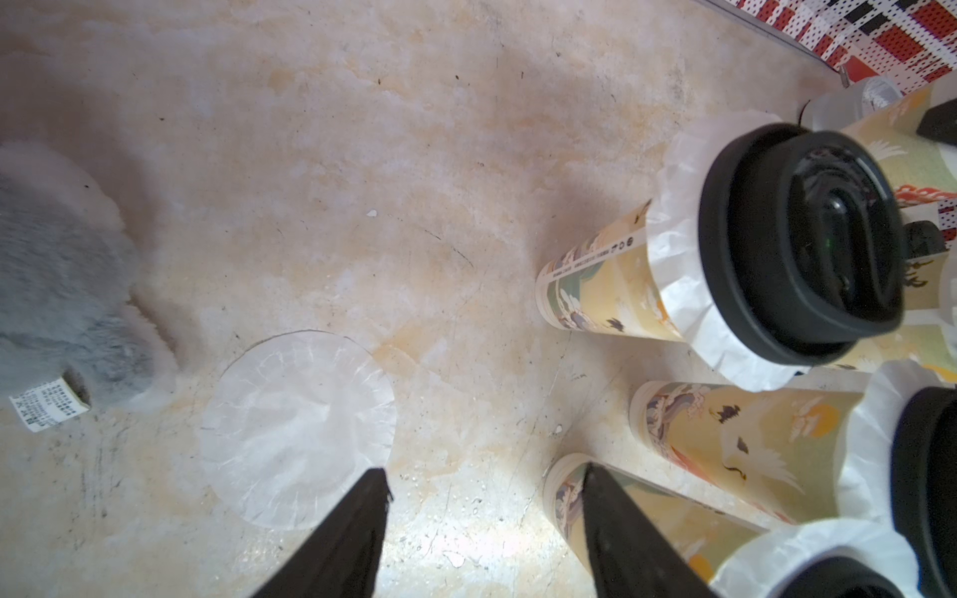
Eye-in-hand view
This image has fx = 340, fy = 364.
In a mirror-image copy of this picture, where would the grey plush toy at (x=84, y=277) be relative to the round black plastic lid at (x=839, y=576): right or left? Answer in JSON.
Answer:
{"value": "right"}
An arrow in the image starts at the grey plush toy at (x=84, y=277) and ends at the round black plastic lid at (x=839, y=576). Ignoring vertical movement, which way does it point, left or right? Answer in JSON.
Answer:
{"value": "right"}
